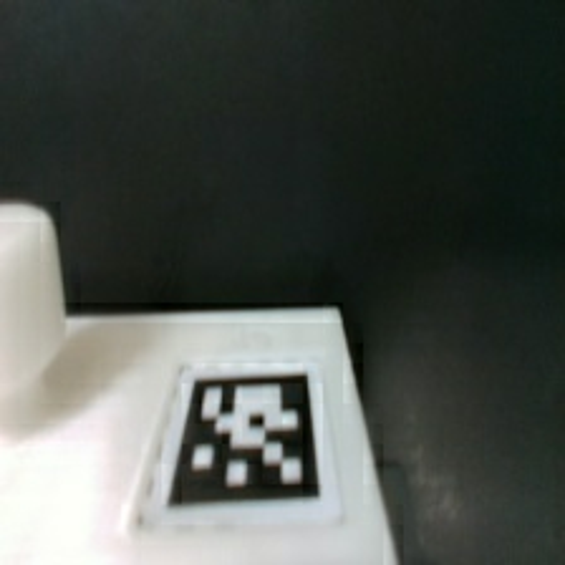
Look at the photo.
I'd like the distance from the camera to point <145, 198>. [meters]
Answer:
approx. 0.086 meters
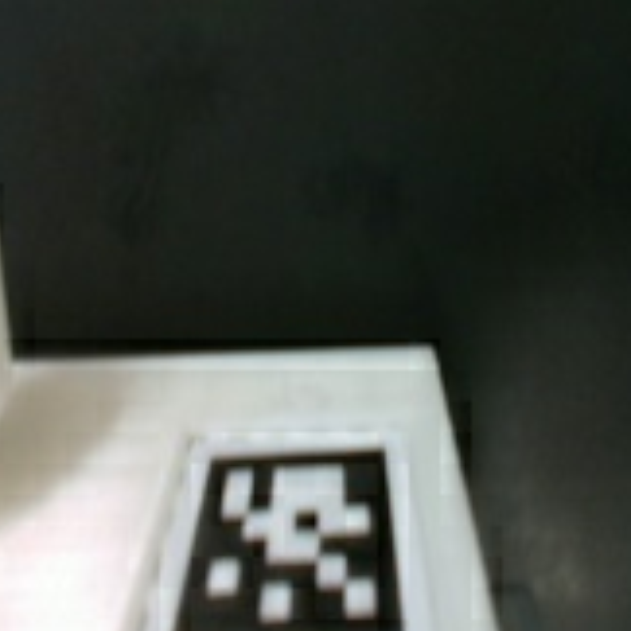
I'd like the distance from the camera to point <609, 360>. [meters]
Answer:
approx. 0.095 meters
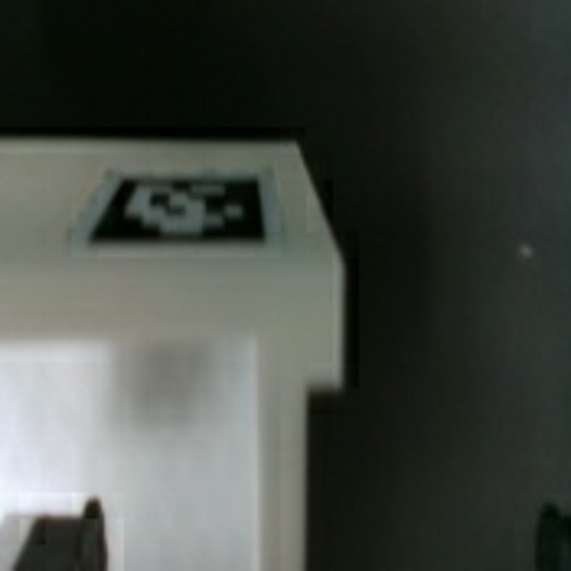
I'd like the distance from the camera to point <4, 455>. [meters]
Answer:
approx. 0.097 meters
